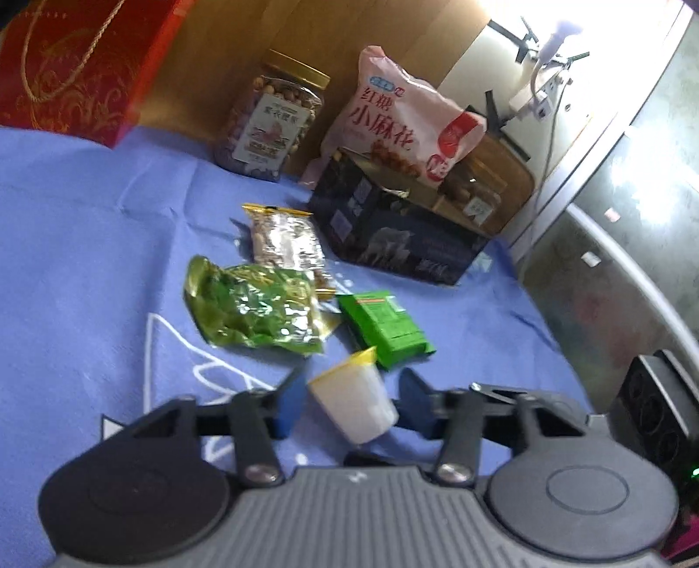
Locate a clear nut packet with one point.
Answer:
(285,240)

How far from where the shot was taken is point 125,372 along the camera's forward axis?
120mm

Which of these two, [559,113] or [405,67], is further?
[559,113]

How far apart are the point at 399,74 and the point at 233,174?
0.265 metres

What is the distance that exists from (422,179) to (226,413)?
0.442m

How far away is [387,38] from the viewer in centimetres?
35.5

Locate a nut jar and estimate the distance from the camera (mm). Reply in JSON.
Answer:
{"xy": [274, 122], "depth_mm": 323}

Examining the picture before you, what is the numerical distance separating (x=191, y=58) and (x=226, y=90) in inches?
2.83

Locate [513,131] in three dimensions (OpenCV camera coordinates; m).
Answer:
(0.318, -0.343, 0.545)

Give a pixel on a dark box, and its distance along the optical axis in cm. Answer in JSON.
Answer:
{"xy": [402, 231], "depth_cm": 32.3}

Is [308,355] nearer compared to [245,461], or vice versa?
[245,461]

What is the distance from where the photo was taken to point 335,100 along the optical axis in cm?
40.6

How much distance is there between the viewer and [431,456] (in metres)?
0.192

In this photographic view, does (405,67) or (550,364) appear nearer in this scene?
(405,67)

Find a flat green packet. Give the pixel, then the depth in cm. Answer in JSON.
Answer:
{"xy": [384, 324], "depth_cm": 23.9}

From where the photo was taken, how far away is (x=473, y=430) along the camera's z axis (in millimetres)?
74

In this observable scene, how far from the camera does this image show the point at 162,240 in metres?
0.189

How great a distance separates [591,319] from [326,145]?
2.065 feet

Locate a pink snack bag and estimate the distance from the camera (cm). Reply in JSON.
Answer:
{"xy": [402, 126], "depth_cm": 40.2}

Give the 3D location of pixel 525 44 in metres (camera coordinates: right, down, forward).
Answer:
(0.307, -0.466, 0.394)

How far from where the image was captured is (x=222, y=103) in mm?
352

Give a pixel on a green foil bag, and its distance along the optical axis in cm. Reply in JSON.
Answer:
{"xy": [258, 306], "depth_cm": 18.9}

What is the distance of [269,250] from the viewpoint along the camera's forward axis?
0.236 m
